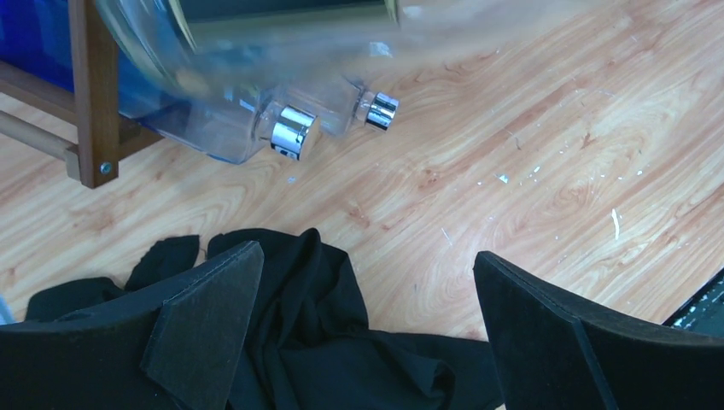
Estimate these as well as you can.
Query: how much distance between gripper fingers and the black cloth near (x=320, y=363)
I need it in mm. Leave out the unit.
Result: 182
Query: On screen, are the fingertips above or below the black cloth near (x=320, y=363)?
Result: above
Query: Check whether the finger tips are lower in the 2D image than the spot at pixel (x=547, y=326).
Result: no
